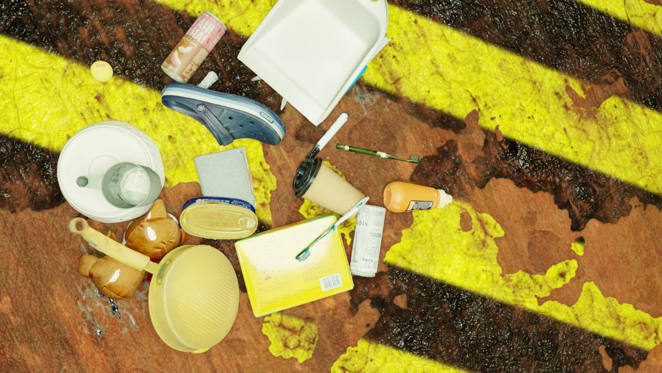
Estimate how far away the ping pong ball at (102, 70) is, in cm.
93.9
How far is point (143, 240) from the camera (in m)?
0.855
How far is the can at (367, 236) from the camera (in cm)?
99.6
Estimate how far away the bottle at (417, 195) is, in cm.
101.3
